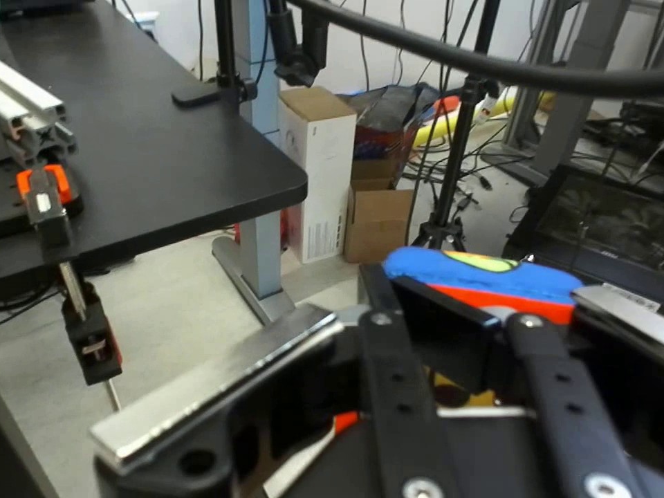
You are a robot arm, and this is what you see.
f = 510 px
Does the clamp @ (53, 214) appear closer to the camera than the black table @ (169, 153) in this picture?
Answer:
Yes
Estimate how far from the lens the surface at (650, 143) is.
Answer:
187.1 cm
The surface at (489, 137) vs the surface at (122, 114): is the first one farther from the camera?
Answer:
Yes
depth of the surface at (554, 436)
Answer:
8.0 cm
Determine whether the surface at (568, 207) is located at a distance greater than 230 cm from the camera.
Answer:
No
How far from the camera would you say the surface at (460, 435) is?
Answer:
8.9 cm
